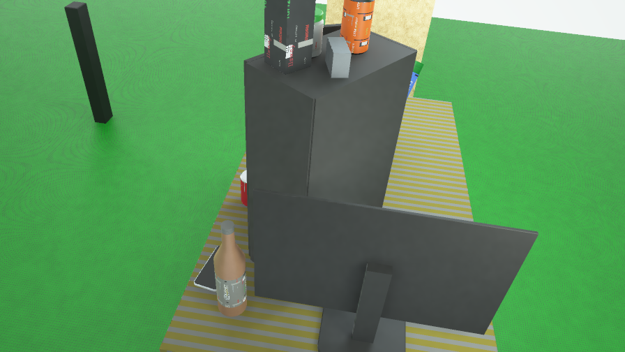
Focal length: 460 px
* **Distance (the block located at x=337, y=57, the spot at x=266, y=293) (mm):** 598
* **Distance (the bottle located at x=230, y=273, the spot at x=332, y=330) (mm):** 309
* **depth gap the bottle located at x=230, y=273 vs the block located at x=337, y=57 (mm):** 182
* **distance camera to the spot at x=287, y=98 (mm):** 925
